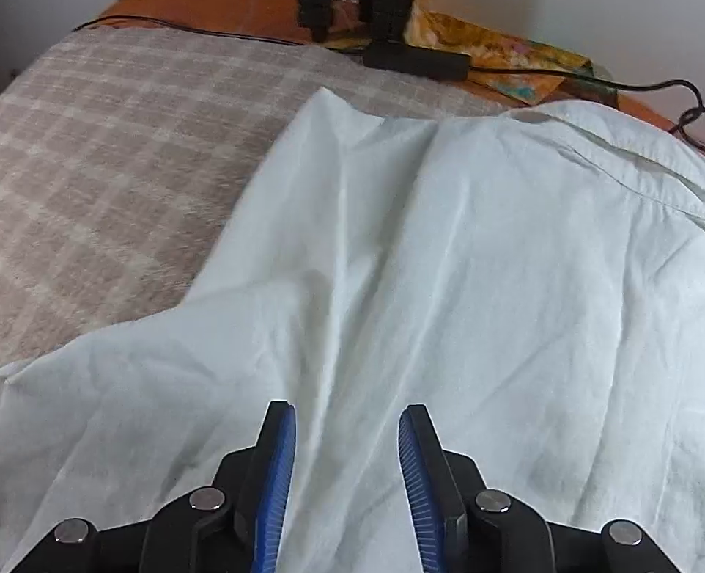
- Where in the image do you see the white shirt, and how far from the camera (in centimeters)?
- <481, 265>, 19.1 cm
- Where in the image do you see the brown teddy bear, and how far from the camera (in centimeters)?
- This photo doesn't show any brown teddy bear.
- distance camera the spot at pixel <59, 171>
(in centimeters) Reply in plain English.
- About 23.1 cm.
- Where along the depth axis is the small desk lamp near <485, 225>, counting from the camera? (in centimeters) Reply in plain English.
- I can't spot any small desk lamp.
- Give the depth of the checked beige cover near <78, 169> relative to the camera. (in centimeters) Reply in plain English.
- Around 23.1 cm.
